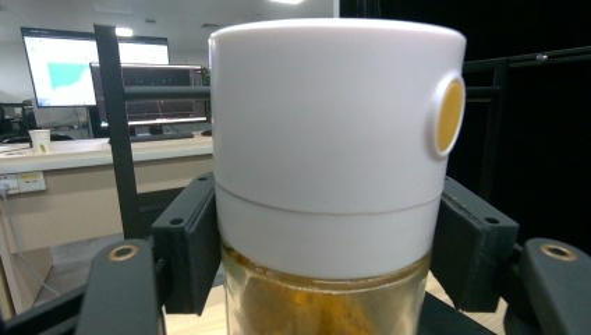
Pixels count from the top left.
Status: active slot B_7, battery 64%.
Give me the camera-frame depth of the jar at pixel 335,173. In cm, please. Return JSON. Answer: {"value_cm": 5.7}
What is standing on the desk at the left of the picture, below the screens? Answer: It is a light-coloured cup.
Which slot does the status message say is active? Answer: The active slot is B_7.
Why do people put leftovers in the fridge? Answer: The cold slows the growth of germs, so the food stays good for longer.
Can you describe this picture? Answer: A gripper with dark jaws holds a clear container with a white lid in a room with desks and lit screens behind it.
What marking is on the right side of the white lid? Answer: A yellow oval with a white rim
